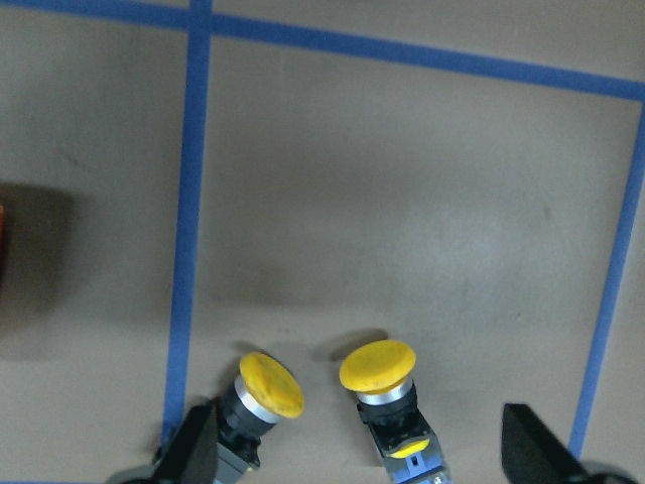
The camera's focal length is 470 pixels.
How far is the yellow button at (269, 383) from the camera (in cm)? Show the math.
Real size ≈ 3.7 cm
Opposite edges: (243, 357), (300, 414)
Size in pixels = √((300 − 243)² + (414 − 357)²) = 81 px
Depth = focal length × real size / size in pixels = 470 × 3.7 / 81 = 21.5 cm
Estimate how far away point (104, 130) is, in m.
0.210
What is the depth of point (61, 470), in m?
0.234
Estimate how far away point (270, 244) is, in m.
0.231
